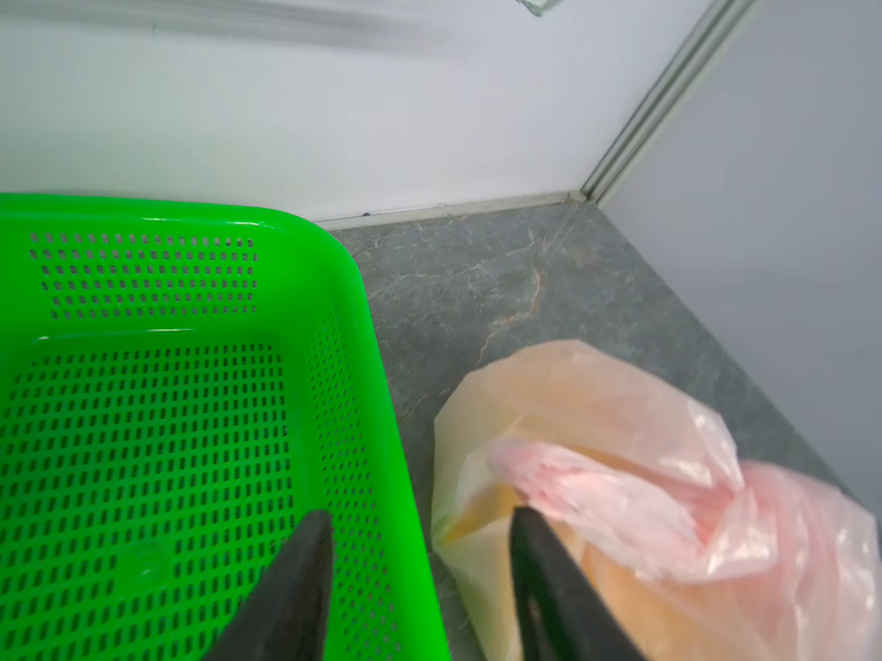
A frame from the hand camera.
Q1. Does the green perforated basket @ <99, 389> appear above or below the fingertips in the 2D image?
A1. above

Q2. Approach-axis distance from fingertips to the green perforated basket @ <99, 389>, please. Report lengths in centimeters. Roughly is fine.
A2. about 17 centimeters

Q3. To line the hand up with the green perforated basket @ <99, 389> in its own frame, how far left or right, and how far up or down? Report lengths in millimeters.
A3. 218 millimeters to the left; 96 millimeters down

